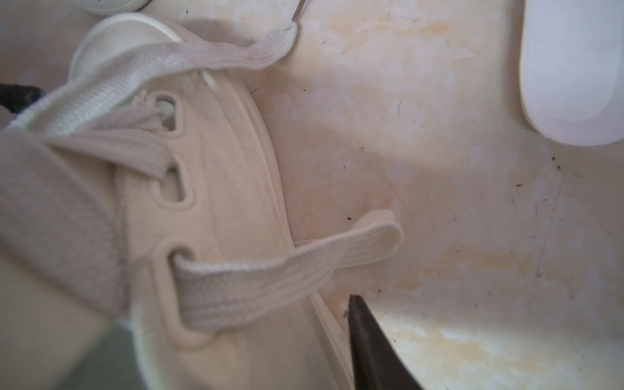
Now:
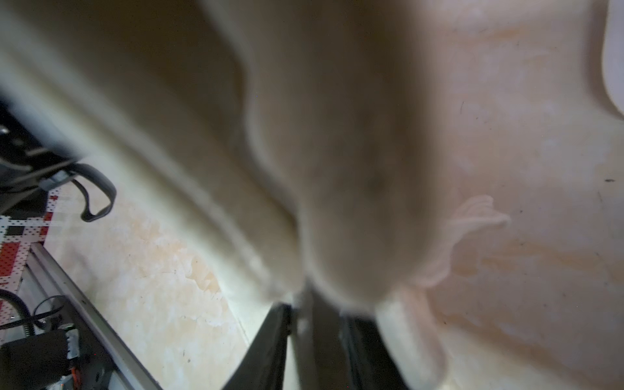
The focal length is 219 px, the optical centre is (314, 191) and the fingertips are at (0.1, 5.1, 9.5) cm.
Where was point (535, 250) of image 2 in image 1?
[467, 255]
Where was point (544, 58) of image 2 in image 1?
[470, 61]
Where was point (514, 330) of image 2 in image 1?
[453, 333]
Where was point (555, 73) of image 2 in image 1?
[479, 78]
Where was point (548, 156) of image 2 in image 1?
[475, 162]
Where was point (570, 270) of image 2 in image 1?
[493, 270]
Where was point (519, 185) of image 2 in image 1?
[453, 192]
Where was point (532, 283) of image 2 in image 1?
[466, 286]
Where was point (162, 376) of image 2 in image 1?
out of view
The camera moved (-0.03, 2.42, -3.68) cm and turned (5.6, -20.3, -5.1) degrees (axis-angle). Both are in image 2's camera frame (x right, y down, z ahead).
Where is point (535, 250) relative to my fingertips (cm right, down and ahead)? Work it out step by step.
In image 1: (467, 255)
Lens distortion: small
With the camera's turn undone = (467, 255) rotated by (-5.6, 20.3, 5.1) degrees = (631, 339)
Parallax in x = 631 - 535 = 96 px
Pixels from centre = 631 - 314 = 317 px
Depth = (focal length * move right - pixels from centre * move ahead) / parallax = (219 * (-0.03) - 317 * (-3.68)) / 96 = (-6.57 - (-1166.56)) / 96 = 1159.99 / 96 = 12.1 cm
Right of the camera: about 12.3 cm
Down from the camera: about 3.1 cm
From the fingertips = (right, down, depth) - fingertips = (12.3, 3.1, 12.1) - (0.1, 5.1, 9.5) = (12.2, -2.0, 2.6) cm
Between the fingers? no
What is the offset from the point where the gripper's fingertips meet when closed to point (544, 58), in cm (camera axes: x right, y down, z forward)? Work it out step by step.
In image 1: (470, 61)
Lens distortion: small
With the camera's turn undone = (470, 61) rotated by (-5.6, 20.3, 5.1) degrees = (634, 63)
Parallax in x = 634 - 544 = 90 px
Pixels from centre = 634 - 314 = 320 px
Depth = (focal length * move right - pixels from centre * move ahead) / parallax = (219 * (-0.03) - 320 * (-3.68)) / 90 = (-6.57 - (-1177.6)) / 90 = 1171.03 / 90 = 13.0 cm
Right of the camera: about 13.8 cm
Down from the camera: about -7.4 cm
From the fingertips = (right, down, depth) - fingertips = (13.8, -7.4, 13.0) - (0.1, 5.1, 9.5) = (13.7, -12.5, 3.5) cm
Between the fingers? no
